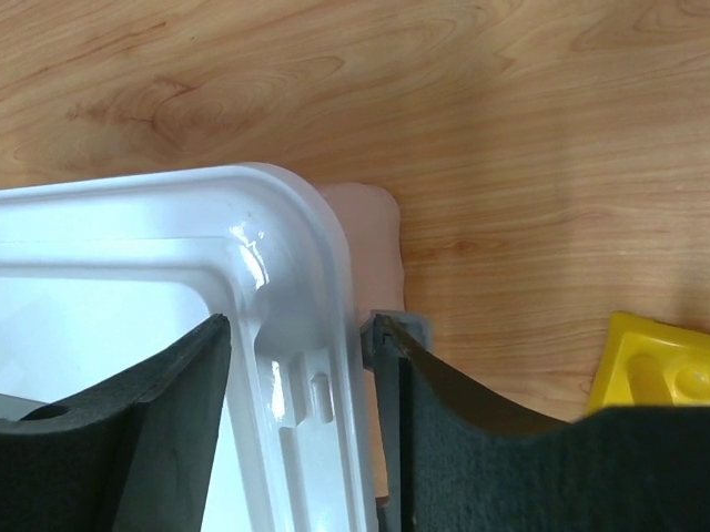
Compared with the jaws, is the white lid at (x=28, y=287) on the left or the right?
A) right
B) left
B
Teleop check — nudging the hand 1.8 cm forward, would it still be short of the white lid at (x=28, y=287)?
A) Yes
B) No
A
